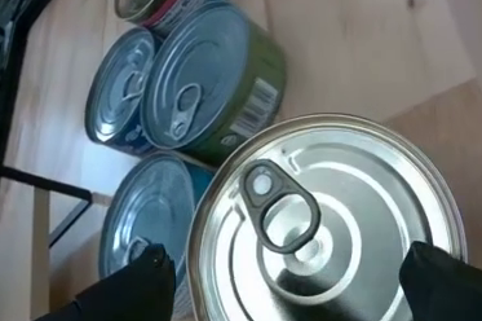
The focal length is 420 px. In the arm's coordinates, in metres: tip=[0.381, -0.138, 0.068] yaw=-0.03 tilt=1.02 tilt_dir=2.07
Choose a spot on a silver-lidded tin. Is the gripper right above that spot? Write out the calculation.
Silver-lidded tin: at (326, 262)
Where the gripper would land: (327, 282)
Gap right in the picture ≈ 0.000 m
Gap up in the picture ≈ 0.006 m
Picture right, in the arm's axes = (cos(yaw), sin(yaw)) = (cos(-0.03), sin(-0.03)) = (1.000, -0.030)
Picture up, in the arm's axes = (-sin(yaw), cos(yaw)) = (0.030, 1.000)
Move = gap right × picture right + gap up × picture up = 0.000 × (1.000, -0.030) + 0.006 × (0.030, 1.000) = (0.000, 0.006) m
Goal = tip + move = (0.381, -0.138) + (0.000, 0.006) = (0.381, -0.132) m
Distance to move = √(0.000² + 0.006²) = 0.006 m
Lined up (within 0.02 m)? 0.006 < 0.02, so yes
